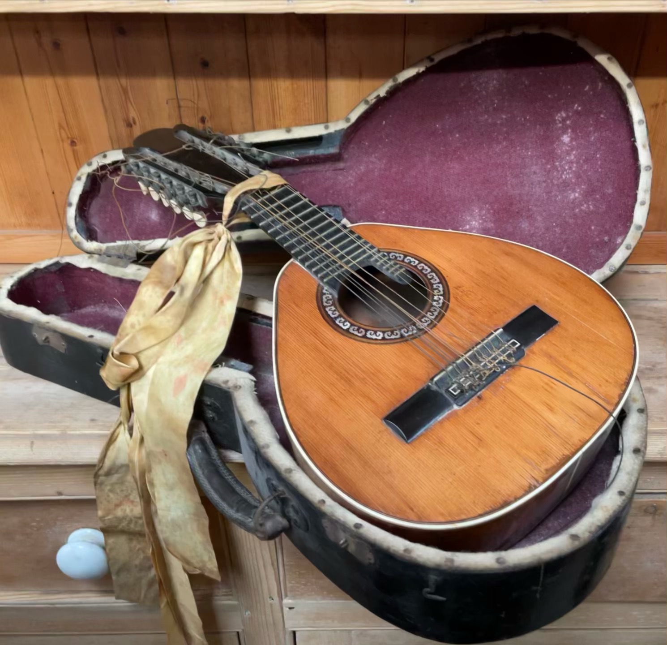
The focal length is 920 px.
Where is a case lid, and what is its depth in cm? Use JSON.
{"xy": [447, 155], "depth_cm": 119.0}
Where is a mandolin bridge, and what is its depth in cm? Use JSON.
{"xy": [468, 375], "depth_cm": 90.0}
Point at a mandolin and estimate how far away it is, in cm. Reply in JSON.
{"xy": [426, 363], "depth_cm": 92.4}
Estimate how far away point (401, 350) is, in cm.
94.0
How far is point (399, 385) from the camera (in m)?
0.91
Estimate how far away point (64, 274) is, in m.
1.18
